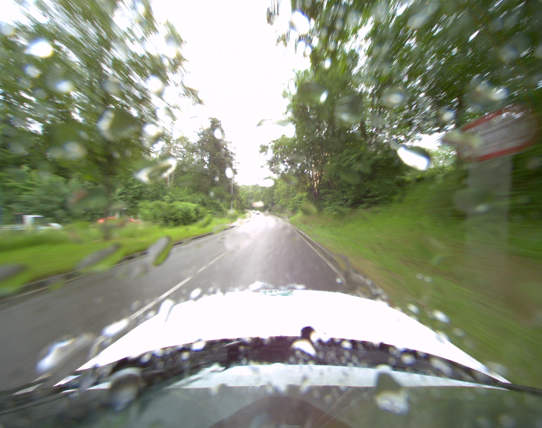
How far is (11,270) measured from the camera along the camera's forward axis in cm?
453

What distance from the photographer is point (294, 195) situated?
49.3 metres

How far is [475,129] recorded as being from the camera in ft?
8.73

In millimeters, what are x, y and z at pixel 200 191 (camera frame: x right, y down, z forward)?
(-16706, -4704, 45415)

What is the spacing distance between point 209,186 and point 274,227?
1430 inches

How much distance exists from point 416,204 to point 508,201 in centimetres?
597

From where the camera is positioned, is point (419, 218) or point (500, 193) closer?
point (500, 193)

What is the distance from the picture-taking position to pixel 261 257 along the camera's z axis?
23.1ft

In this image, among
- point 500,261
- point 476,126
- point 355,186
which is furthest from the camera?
point 355,186

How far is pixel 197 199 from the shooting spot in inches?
1466

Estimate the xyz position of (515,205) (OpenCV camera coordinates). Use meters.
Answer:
(6.64, -0.19, 5.60)

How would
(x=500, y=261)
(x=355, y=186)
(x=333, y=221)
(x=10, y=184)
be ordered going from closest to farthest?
(x=500, y=261) < (x=355, y=186) < (x=333, y=221) < (x=10, y=184)

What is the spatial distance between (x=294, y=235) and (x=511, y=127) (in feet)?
36.6

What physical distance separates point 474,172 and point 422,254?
3715mm

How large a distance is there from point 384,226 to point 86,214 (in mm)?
33201

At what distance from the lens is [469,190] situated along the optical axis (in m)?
7.42

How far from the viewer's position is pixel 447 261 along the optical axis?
5707 millimetres

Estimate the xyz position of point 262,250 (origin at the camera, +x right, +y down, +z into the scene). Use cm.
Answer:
(-51, 152, 821)

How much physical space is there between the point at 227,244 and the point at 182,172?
4735 cm

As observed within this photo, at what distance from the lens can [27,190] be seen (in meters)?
23.3

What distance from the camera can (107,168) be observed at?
951cm

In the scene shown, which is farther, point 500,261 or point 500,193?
point 500,193

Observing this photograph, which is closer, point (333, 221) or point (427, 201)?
point (427, 201)
